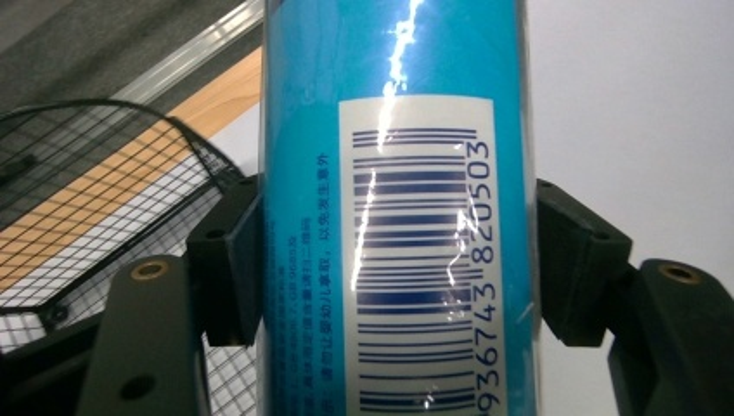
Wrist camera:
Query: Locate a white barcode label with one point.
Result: column 416, row 252
